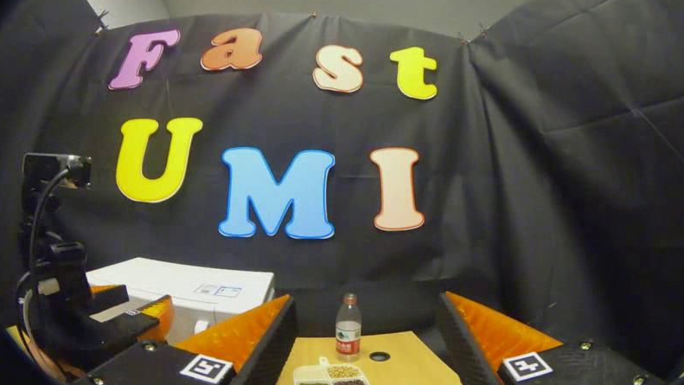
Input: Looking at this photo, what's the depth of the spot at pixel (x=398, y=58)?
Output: 99.0 centimeters
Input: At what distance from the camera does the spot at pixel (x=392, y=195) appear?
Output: 89.3 centimeters
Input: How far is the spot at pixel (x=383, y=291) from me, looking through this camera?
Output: 83.7 centimeters
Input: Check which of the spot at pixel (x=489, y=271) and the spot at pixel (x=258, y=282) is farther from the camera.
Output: the spot at pixel (x=489, y=271)
